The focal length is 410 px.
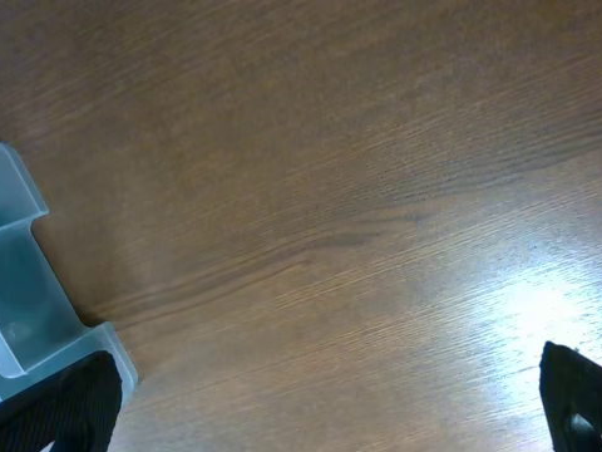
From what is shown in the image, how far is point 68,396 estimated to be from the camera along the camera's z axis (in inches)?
3.05

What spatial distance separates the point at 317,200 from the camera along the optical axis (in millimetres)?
316

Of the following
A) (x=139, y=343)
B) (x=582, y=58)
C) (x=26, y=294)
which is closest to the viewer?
(x=582, y=58)

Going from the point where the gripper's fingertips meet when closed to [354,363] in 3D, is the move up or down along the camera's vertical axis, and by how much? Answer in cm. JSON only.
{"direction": "down", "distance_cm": 8.0}

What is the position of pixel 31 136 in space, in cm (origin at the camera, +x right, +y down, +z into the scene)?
(-21.3, -7.1, 32.6)

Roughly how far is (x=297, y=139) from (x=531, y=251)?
199 mm

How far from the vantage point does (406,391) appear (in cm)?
34.0

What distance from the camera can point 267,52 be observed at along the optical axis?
29.8 cm

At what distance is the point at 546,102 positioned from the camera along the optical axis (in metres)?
0.287

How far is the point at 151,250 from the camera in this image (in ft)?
1.101

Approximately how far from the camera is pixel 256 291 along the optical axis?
1.098 ft

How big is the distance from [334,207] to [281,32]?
0.442 feet

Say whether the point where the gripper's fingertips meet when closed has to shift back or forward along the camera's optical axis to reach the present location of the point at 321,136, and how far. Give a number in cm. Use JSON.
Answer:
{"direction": "forward", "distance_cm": 21.2}

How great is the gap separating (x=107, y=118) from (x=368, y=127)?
0.201 m

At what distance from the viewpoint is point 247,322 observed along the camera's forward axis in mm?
340

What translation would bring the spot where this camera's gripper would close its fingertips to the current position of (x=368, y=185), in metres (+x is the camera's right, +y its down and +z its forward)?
(0.049, -0.066, 0.215)

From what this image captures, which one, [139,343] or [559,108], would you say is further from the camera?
[139,343]

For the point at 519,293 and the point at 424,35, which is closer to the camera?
the point at 424,35

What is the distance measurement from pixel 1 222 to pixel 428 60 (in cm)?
33.4

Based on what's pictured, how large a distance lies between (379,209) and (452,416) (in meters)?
0.189

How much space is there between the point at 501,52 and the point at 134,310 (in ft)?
1.148

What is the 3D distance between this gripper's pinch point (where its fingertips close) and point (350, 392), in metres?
0.274

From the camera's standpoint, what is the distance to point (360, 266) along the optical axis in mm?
323

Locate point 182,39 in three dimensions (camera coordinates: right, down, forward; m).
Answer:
(-0.087, -0.138, 0.302)

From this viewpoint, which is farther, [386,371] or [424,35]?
[386,371]

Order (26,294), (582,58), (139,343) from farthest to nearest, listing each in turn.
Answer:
(139,343) → (26,294) → (582,58)

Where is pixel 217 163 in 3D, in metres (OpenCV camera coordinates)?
(-0.064, -0.048, 0.317)
